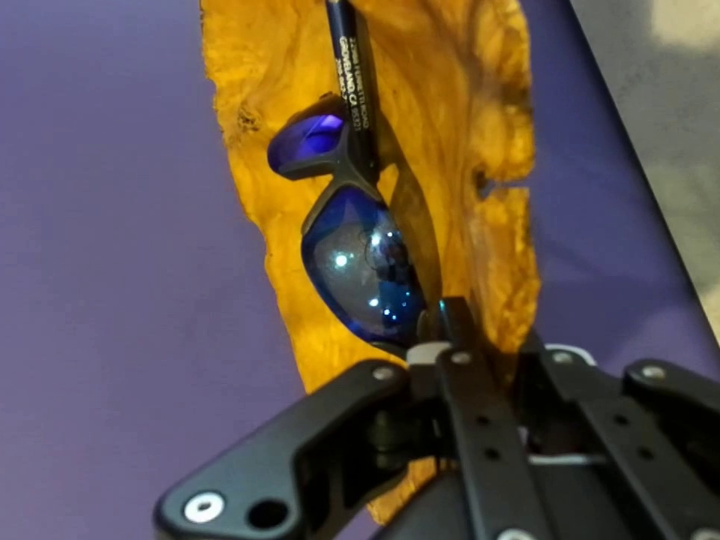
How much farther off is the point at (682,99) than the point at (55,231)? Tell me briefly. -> My estimate is 2.7 inches.
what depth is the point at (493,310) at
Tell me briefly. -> Roughly 5.2 inches.
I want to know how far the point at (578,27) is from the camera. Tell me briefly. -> Estimated at 22.2 inches.
